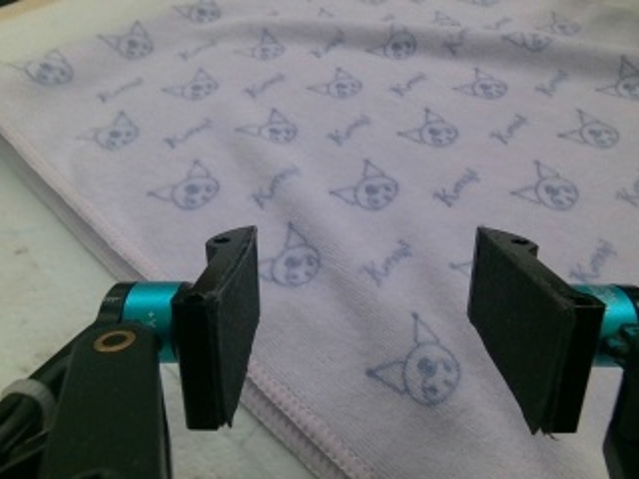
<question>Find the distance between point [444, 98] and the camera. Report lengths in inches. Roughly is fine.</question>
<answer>Close to 10 in.</answer>
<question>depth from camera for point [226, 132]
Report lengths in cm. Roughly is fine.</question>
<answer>It's 23 cm away.</answer>
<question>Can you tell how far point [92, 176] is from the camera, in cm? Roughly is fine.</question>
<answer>21 cm or so.</answer>
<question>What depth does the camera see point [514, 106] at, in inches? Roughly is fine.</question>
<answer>Approximately 9 in.</answer>
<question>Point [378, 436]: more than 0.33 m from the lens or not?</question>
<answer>no</answer>
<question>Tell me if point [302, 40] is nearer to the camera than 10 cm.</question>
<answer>no</answer>
